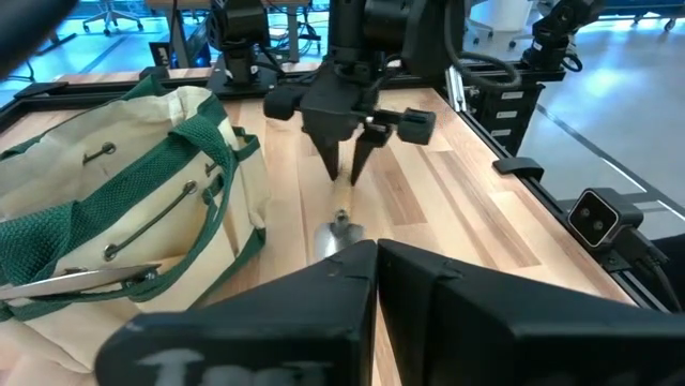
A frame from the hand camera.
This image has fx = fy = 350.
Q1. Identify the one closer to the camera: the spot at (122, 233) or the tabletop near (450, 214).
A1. the spot at (122, 233)

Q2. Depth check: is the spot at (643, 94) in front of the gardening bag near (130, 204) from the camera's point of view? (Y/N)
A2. N

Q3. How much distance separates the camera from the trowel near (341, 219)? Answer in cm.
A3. 36.9 cm

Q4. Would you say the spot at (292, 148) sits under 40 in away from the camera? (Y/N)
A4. Y

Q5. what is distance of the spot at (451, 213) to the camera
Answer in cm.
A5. 38.4 cm

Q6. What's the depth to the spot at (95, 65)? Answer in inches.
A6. 118.7 in

